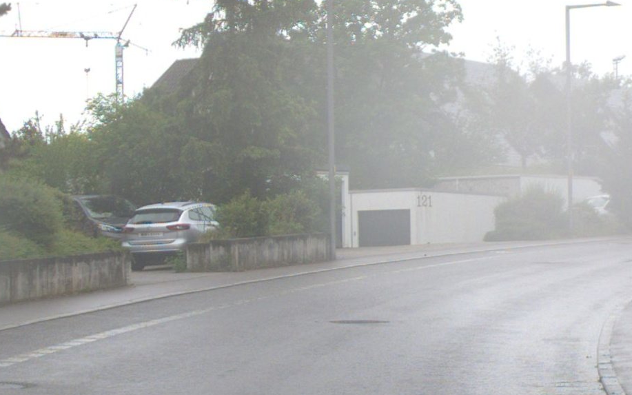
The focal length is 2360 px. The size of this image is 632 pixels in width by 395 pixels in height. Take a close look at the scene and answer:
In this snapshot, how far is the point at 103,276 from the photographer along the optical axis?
3975 centimetres

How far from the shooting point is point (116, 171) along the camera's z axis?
6187 centimetres

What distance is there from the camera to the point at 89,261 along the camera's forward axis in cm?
3886

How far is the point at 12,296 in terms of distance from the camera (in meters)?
34.8

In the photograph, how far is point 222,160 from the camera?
57.5 m

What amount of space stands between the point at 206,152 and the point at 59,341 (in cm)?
2875

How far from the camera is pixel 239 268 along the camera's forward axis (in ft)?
163

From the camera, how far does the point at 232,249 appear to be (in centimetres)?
4984

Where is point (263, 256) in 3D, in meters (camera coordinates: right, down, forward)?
(-1.12, 1.27, 50.64)

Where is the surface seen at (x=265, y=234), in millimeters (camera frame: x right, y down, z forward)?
(-1106, 804, 51655)

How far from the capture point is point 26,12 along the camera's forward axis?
3815cm

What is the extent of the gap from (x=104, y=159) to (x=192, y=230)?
1014 cm

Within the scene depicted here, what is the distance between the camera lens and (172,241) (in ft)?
172

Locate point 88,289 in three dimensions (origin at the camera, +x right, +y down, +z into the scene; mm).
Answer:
(-3737, 1499, 38817)
